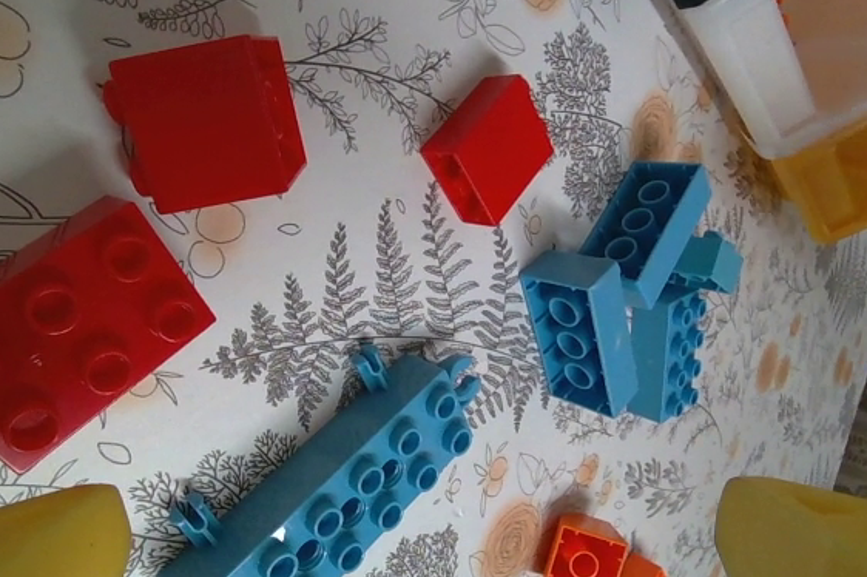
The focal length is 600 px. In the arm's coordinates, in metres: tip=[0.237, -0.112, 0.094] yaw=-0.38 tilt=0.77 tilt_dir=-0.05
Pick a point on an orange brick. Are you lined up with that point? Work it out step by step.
Orange brick: at (607, 570)
Where the gripper would land if lowered straight down: (203, 373)
Offset right in the picture ≈ 0.162 m
Offset up in the picture ≈ -0.131 m
Picture right, in the arm's axes = (cos(yaw), sin(yaw)) = (cos(-0.38), sin(-0.38)) = (0.929, -0.371)
Picture up, in the arm's axes = (-sin(yaw), cos(yaw)) = (0.371, 0.929)
Move = offset right * picture right + offset up * picture up = 0.162 * (0.929, -0.371) + (-0.131) * (0.371, 0.929) = (0.102, -0.182) m
Target = tip + move = (0.237, -0.112) + (0.102, -0.182) = (0.339, -0.294) m
Distance to move = sqrt(0.102^2 + (-0.182)^2) = 0.209 m
Lined up (within 0.02 m)? 0.209 >= 0.02, so no
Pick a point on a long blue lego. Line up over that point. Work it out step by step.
Long blue lego: at (323, 509)
Where the gripper would land if lowered straight down: (203, 373)
Offset right in the picture ≈ 0.019 m
Offset up in the picture ≈ -0.038 m
Picture right, in the arm's axes = (cos(yaw), sin(yaw)) = (cos(-0.38), sin(-0.38)) = (0.929, -0.371)
Picture up, in the arm's axes = (-sin(yaw), cos(yaw)) = (0.371, 0.929)
Move = offset right * picture right + offset up * picture up = 0.019 * (0.929, -0.371) + (-0.038) * (0.371, 0.929) = (0.004, -0.042) m
Target = tip + move = (0.237, -0.112) + (0.004, -0.042) = (0.241, -0.154) m
Distance to move = sqrt(0.004^2 + (-0.042)^2) = 0.042 m
Lined up already (within 0.02 m)? 0.042 >= 0.02, so no
